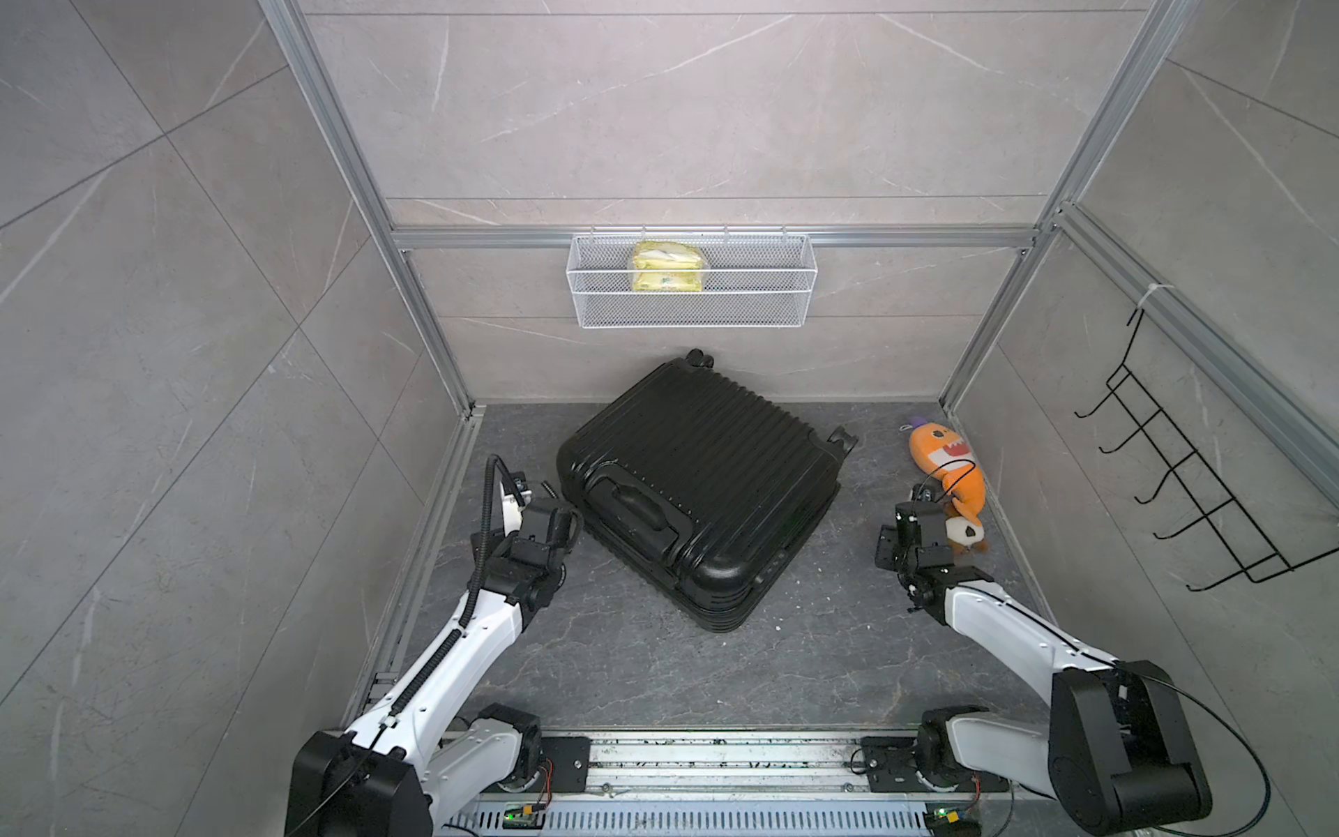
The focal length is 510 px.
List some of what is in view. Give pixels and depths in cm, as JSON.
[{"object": "black hard-shell suitcase", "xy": [694, 481], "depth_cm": 80.8}, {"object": "white wire mesh basket", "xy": [644, 281], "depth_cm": 88.1}, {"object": "yellow packet in basket", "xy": [658, 265], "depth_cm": 89.5}]
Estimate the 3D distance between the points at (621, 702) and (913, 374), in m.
0.95
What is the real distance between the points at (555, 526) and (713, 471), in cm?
27.3
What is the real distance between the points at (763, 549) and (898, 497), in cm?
46.6
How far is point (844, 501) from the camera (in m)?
1.05
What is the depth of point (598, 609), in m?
0.91
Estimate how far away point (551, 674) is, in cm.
84.1
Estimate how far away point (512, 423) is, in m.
1.20
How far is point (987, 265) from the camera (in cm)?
99.7
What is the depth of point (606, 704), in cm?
80.9
